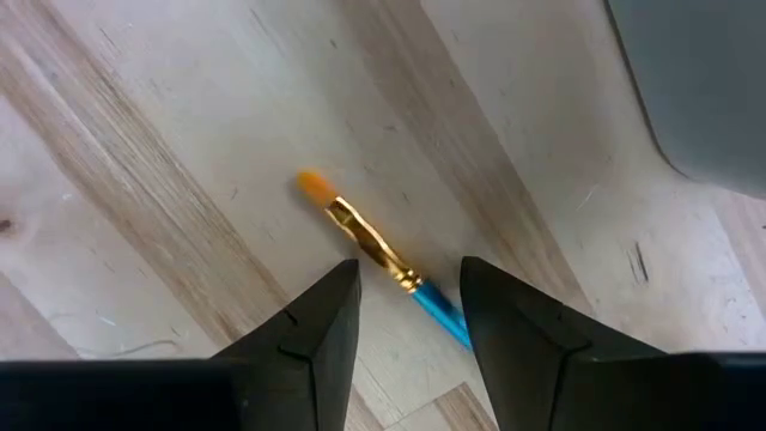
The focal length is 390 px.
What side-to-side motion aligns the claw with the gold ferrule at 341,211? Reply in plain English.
In the left-right direction, the gold ferrule at 341,211 is displaced from the claw by 2.1 cm to the left.

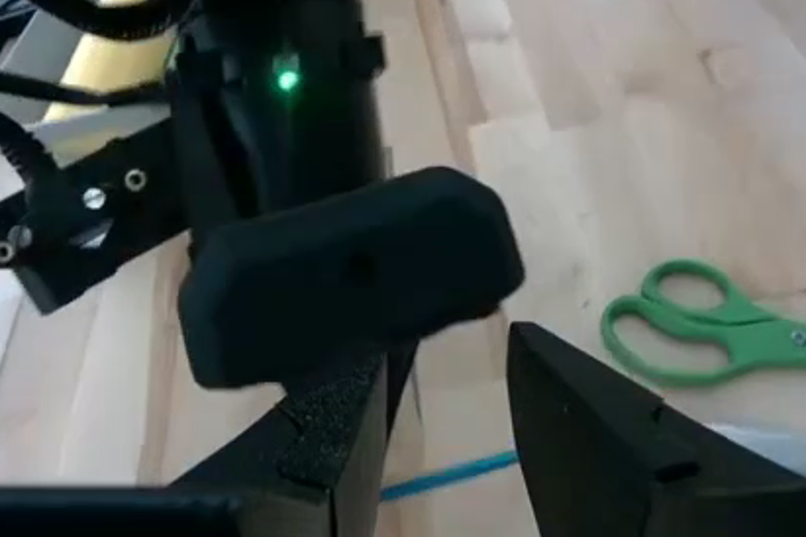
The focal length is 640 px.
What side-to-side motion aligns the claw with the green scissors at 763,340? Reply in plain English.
In the left-right direction, the green scissors at 763,340 is displaced from the claw by 13.2 cm to the right.

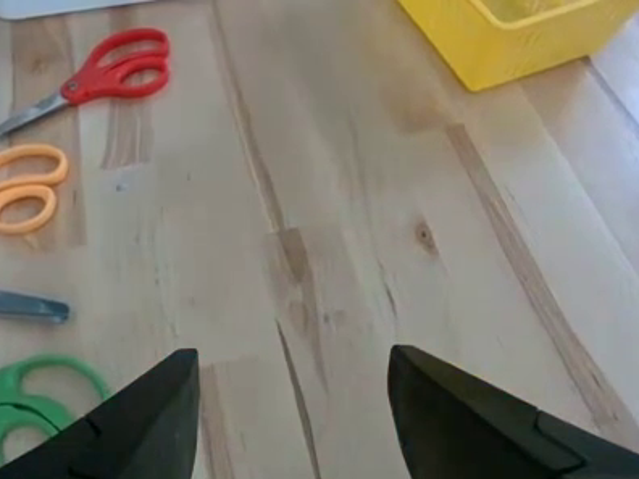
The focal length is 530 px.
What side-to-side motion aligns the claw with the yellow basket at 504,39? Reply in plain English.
In the left-right direction, the yellow basket at 504,39 is displaced from the claw by 11.7 cm to the right.

